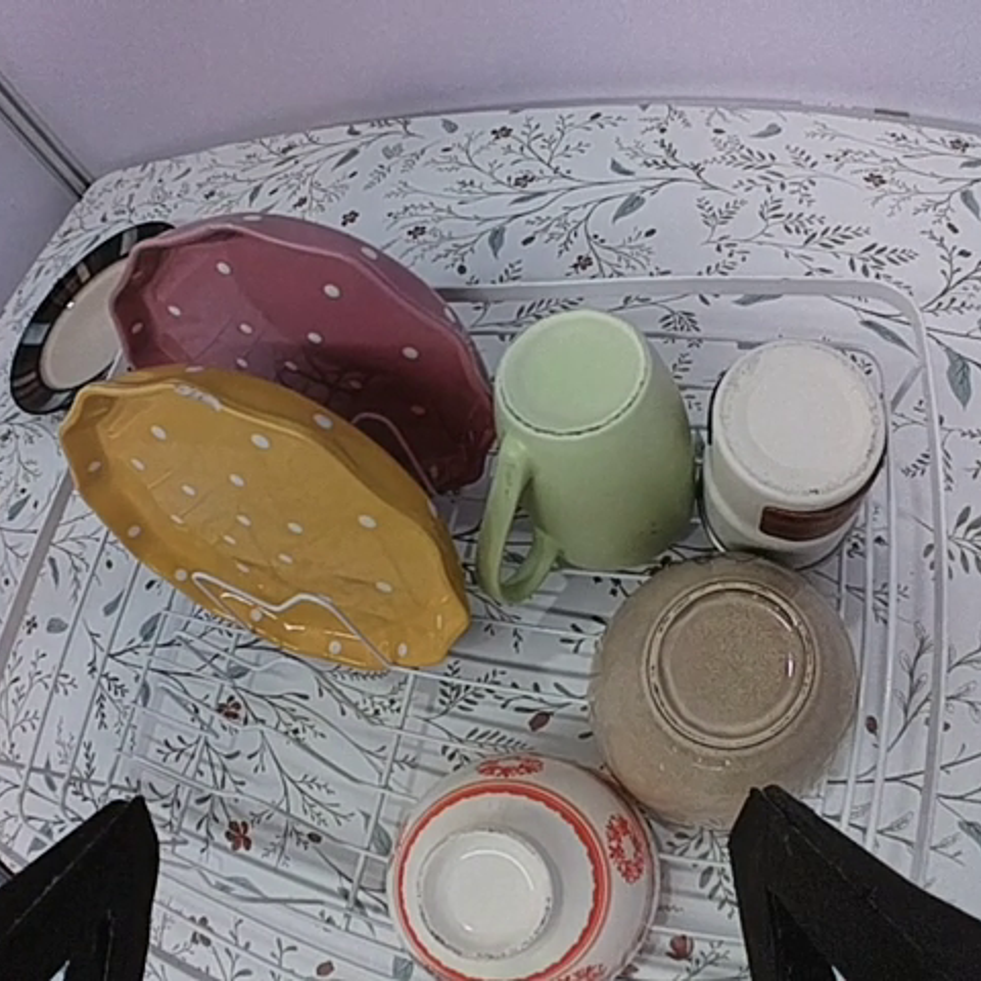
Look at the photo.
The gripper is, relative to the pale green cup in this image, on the left.
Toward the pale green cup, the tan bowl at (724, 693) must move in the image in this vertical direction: up.
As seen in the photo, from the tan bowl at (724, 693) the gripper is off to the left.
